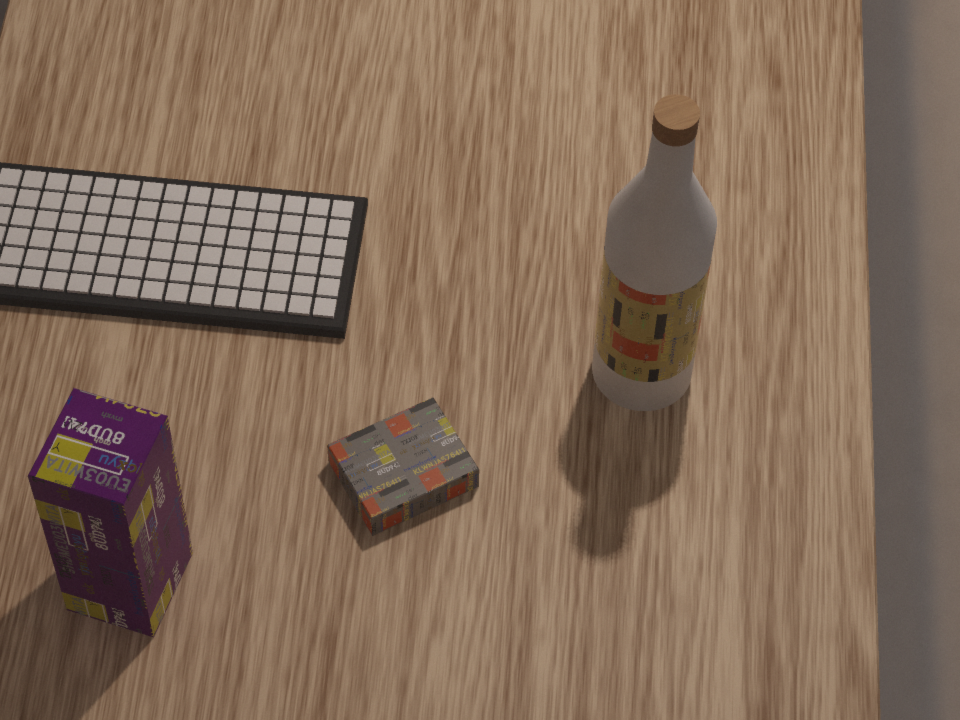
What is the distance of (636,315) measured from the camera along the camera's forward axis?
1.593 m

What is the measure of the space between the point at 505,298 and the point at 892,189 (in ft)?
1.294

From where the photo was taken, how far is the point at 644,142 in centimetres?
183.7

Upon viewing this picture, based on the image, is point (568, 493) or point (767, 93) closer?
point (568, 493)

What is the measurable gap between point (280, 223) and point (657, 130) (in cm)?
40.9

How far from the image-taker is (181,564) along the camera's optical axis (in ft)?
5.236

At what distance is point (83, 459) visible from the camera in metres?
1.444

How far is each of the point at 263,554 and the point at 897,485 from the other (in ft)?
1.705

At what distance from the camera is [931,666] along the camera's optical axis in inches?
62.47

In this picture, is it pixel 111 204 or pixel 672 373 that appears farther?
pixel 111 204

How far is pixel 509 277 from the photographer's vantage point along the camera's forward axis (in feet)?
5.772

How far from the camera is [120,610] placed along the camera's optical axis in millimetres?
1560

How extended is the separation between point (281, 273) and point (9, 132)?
0.274 meters

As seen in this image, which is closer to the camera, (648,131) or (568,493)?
(568,493)

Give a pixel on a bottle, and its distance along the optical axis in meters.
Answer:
(655,269), 1.543 meters

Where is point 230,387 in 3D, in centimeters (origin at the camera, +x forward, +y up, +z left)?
(169.8, -2.1, 18.8)

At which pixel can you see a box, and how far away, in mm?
(403,466), 1631 mm

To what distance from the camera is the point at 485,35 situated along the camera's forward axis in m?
1.900

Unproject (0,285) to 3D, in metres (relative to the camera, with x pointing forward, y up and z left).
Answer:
(1.730, 0.057, 0.368)
